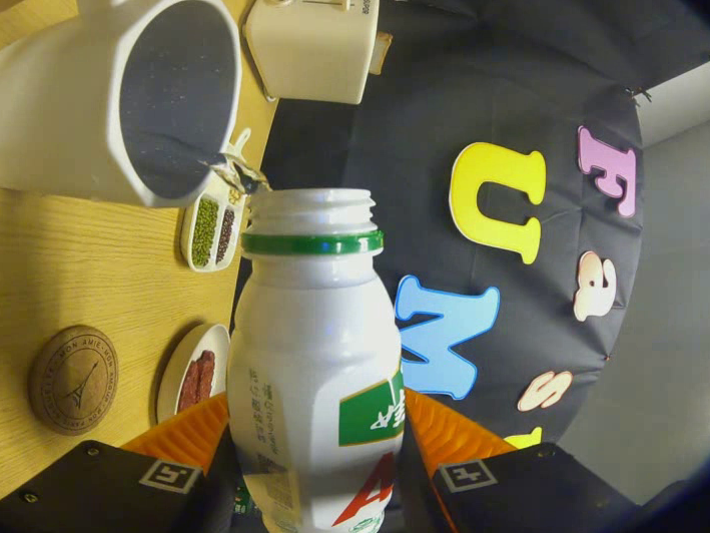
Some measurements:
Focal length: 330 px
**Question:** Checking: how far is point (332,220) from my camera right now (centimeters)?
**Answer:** 8.3 centimeters

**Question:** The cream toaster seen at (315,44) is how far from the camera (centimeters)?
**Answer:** 31.1 centimeters

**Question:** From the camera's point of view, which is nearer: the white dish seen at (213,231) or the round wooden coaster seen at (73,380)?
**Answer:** the round wooden coaster

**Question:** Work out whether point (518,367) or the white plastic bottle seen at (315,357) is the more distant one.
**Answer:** point (518,367)

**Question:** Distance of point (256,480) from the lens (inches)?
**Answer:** 3.6 inches

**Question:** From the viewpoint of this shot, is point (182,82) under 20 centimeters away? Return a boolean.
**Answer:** true

